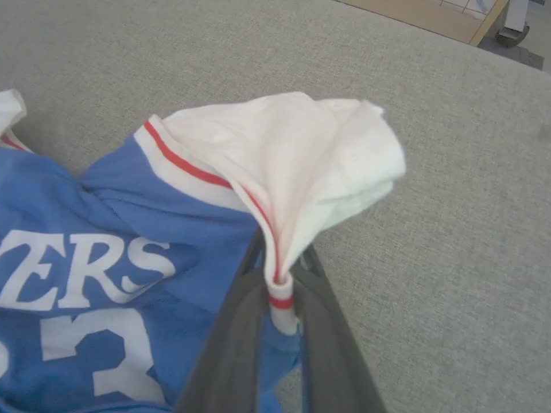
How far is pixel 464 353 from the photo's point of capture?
14.3 cm

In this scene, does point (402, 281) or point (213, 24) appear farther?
point (213, 24)

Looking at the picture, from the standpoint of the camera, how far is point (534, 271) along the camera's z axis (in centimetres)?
15.5

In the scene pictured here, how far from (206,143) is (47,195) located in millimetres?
90

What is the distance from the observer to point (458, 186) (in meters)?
0.17

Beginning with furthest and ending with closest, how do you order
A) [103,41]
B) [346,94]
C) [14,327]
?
[103,41] → [346,94] → [14,327]

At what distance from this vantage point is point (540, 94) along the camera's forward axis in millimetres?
197

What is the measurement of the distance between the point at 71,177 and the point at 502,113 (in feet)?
0.91

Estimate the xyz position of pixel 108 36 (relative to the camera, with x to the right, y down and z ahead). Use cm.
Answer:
(-13.8, -14.0, 22.7)

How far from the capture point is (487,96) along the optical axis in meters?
0.20

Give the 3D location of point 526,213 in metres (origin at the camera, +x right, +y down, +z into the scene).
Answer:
(0.148, 0.004, 0.166)

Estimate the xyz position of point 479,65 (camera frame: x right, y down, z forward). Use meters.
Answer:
(0.152, -0.105, 0.207)

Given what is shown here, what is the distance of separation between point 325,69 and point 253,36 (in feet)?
0.21

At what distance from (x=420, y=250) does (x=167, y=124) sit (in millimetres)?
157

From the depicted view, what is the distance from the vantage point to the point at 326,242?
164 mm

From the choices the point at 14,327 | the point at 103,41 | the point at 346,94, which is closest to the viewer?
the point at 14,327

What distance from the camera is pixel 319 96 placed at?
197mm

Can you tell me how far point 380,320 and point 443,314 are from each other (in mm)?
33

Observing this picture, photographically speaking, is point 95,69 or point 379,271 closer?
point 379,271

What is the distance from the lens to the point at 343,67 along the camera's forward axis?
0.677ft

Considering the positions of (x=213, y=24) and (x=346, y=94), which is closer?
(x=346, y=94)

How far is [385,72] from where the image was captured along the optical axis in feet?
0.67

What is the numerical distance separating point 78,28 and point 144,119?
125 mm
